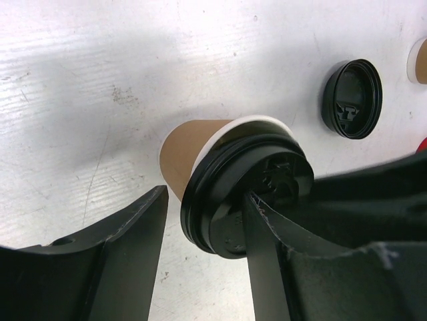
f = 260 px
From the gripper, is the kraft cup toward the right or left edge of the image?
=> right
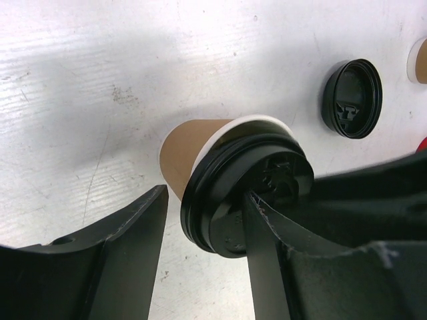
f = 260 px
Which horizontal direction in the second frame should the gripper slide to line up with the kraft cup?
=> right
